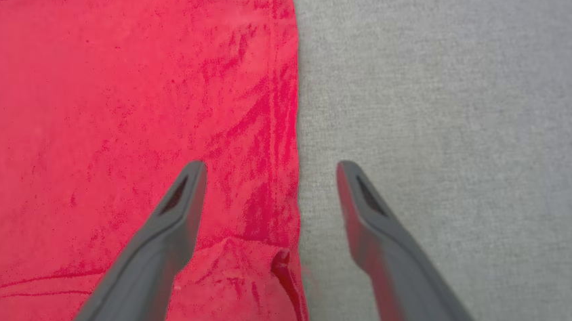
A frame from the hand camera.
checking depth order, point (3, 188) or point (122, 270) nearer the camera? Tell me briefly.

Point (122, 270) is in front.

Depth of point (63, 204) from the viewer? Tell me briefly.

18.1 cm, roughly.

How far into the scene is point (465, 156), counting from the camera? Tell me briefly.

That's 18.8 cm.

Point (237, 122) — depth? Tell me briefly.

I'd say 18.8 cm.

Estimate the distance that separates point (122, 270) and point (571, 76). Tell me briefly.

That's roughly 25.7 cm.

Quick one: depth of point (571, 76)? Tell me briefly.

Depth: 20.2 cm.

How far from the camera would you say point (567, 74) is? Tell me briefly.

The depth is 20.2 cm.

Quick check: how far is point (63, 204) from point (465, 156)? Tell me briefly.

Around 22.8 cm.

